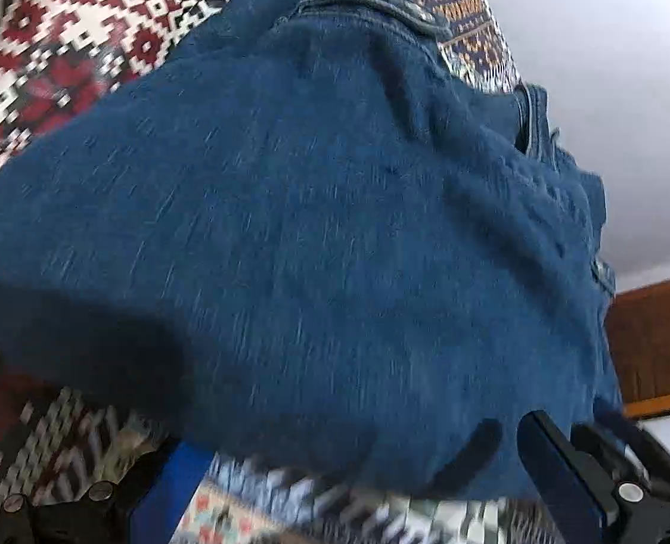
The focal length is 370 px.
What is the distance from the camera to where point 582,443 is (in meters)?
0.151

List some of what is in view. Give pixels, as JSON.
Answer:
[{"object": "quilt", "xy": [8, 46]}]

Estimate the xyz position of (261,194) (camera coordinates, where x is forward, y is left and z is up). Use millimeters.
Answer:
(98, 20, 21)

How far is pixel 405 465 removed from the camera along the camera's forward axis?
102 mm

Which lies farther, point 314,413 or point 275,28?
point 275,28

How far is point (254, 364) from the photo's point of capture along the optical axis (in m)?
0.081

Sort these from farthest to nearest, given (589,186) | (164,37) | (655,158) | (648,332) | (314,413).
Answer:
(648,332)
(655,158)
(589,186)
(164,37)
(314,413)

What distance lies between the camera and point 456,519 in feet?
0.423

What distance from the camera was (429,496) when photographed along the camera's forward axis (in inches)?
4.51

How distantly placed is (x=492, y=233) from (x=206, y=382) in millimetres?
124

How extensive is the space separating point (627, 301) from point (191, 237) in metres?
2.454

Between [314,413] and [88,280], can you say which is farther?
[314,413]

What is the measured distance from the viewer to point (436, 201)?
0.136 meters

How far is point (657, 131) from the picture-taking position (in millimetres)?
1037

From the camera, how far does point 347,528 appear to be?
107 millimetres

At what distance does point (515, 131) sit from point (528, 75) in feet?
4.207

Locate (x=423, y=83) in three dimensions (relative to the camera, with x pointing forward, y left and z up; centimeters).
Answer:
(13.8, -3.5, 8.1)
